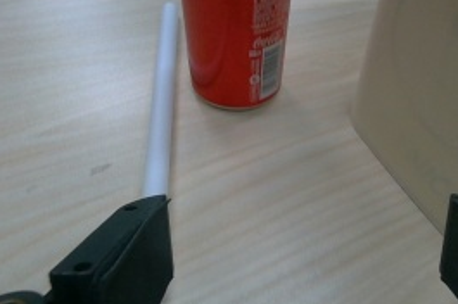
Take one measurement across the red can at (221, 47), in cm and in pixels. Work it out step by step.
Physical size: about 5.3 cm
Edge pixels: (187, 47), (284, 47)
Size in pixels = 284 - 187 = 97 px
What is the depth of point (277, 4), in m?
0.180
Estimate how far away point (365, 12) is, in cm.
31.4
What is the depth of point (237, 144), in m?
0.211
